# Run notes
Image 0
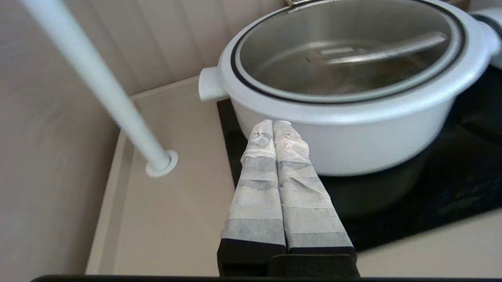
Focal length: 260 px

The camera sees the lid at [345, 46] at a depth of 482 millimetres.
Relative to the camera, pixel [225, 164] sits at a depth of 401 millimetres.
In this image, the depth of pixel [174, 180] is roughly 398 millimetres.
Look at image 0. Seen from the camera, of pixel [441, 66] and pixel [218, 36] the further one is pixel [218, 36].
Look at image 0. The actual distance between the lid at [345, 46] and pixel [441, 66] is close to 230 millimetres.
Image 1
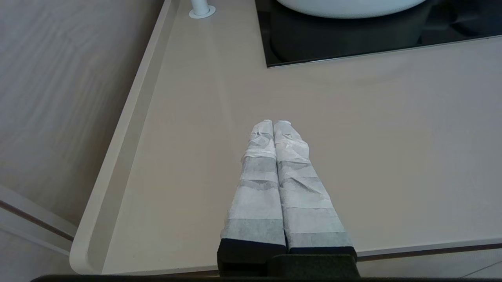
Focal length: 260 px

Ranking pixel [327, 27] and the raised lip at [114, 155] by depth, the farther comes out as pixel [327, 27].
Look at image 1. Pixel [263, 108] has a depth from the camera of 340 millimetres.
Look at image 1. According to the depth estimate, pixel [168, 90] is 388 millimetres from the camera.
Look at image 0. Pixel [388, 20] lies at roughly 415 millimetres from the camera.
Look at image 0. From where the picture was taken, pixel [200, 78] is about 403 millimetres away.
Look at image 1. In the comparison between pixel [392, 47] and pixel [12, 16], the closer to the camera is pixel [12, 16].
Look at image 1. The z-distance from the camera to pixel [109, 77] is 378 millimetres.
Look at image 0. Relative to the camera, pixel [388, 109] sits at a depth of 251 millimetres.
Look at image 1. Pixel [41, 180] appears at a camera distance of 257 millimetres.
